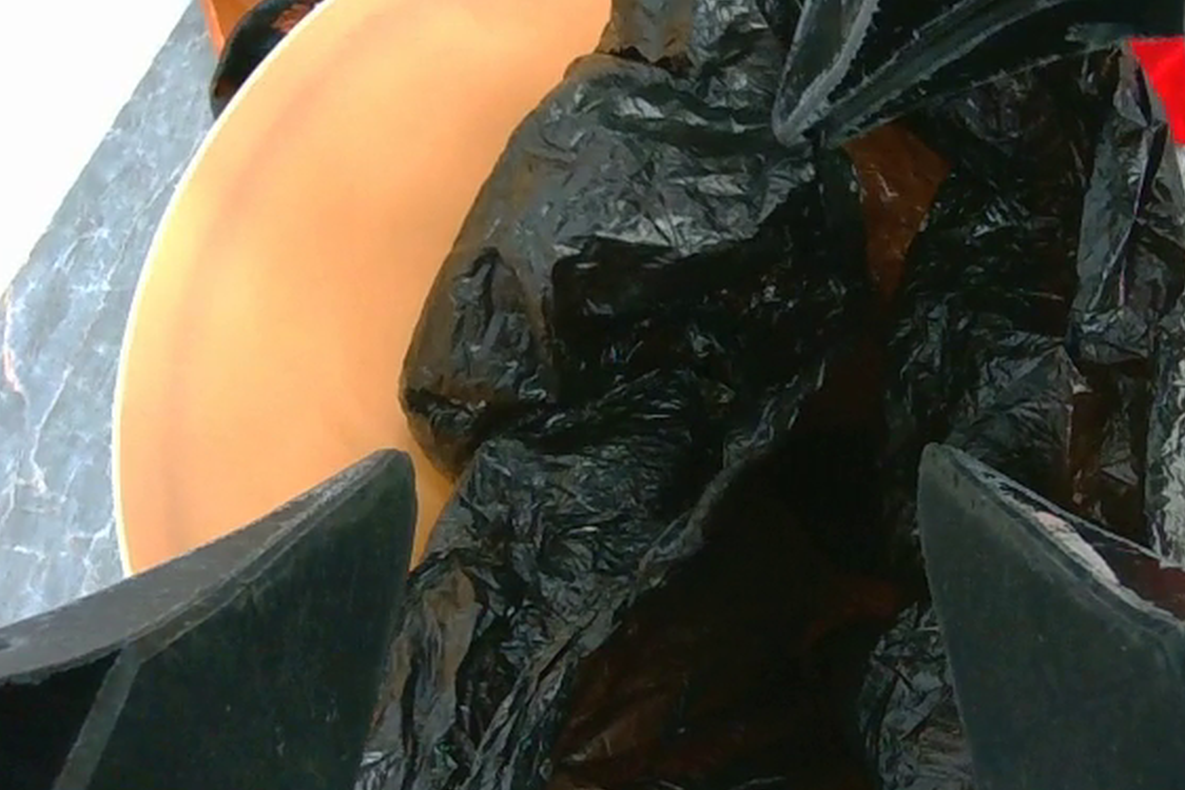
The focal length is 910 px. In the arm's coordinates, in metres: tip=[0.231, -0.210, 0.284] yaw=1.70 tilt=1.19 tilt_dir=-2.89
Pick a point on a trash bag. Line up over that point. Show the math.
Trash bag: pixel (673, 266)
Going straight down, the gripper lands at: (745, 509)
Gap right in the picture ≈ -0.007 m
Gap up in the picture ≈ 0.048 m
Picture right, in the arm's axes = (cos(yaw), sin(yaw)) = (cos(1.70), sin(1.70)) = (-0.129, 0.992)
Picture up, in the arm's axes = (-sin(yaw), cos(yaw)) = (-0.992, -0.129)
Move = gap right * picture right + gap up * picture up = -0.007 * (-0.129, 0.992) + 0.048 * (-0.992, -0.129) = (-0.047, -0.013) m
New position = tip + move = (0.231, -0.210) + (-0.047, -0.013) = (0.184, -0.223) m
Distance to move = sqrt((-0.047)^2 + (-0.013)^2) = 0.049 m
Lined up already (within 0.02 m)? 0.049 >= 0.02, so no
